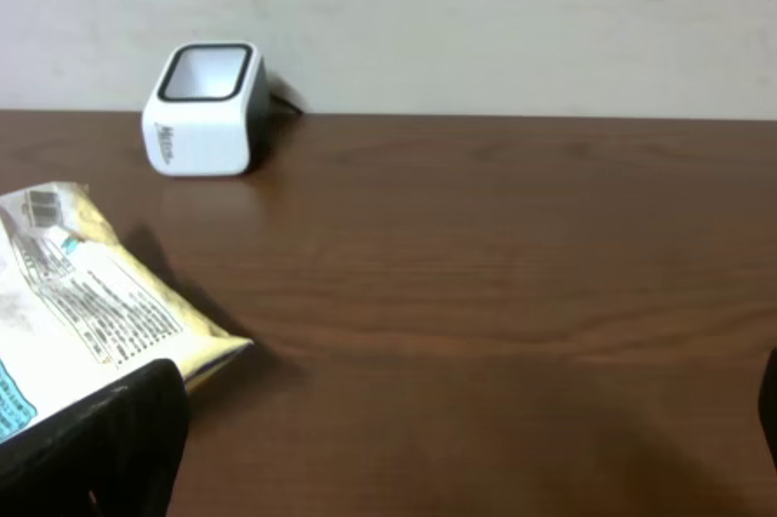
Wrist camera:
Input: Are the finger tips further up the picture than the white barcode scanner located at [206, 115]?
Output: No.
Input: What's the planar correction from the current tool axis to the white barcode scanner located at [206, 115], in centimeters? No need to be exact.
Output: You'd move 21 cm to the left and 6 cm down.
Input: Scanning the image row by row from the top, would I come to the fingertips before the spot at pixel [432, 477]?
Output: Yes.
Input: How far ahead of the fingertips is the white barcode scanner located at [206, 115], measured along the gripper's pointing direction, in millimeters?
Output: Roughly 381 mm ahead of the tips.
